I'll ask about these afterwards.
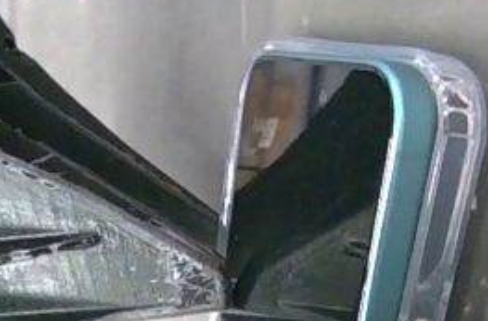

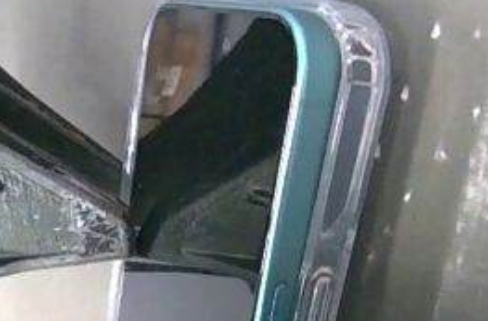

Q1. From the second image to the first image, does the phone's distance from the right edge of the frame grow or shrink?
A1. Shrink.

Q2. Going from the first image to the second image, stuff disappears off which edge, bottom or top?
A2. Top.

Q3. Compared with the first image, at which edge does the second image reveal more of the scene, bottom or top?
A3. Bottom.

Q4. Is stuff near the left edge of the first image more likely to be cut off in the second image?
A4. Yes.

